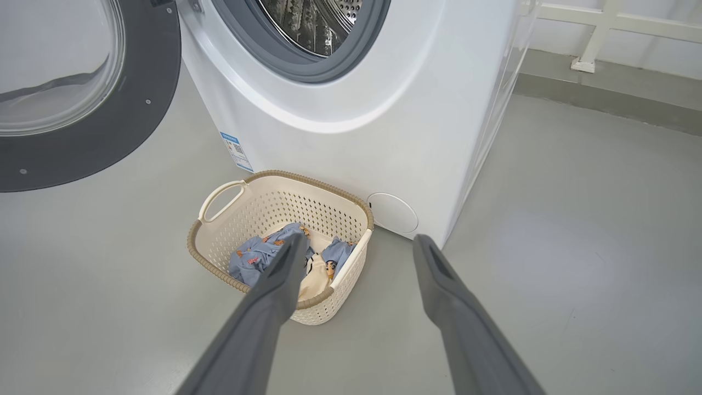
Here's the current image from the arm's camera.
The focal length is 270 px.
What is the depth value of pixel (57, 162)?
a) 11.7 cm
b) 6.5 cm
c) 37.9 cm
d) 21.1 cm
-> c
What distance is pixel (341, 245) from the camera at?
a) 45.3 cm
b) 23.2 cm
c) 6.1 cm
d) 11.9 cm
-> a
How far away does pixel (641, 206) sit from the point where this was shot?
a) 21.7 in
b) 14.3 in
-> a
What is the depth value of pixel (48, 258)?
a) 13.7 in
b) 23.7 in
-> b
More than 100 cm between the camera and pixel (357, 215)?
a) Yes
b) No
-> b
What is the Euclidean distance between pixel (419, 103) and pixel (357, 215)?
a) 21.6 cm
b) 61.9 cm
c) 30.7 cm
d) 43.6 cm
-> a
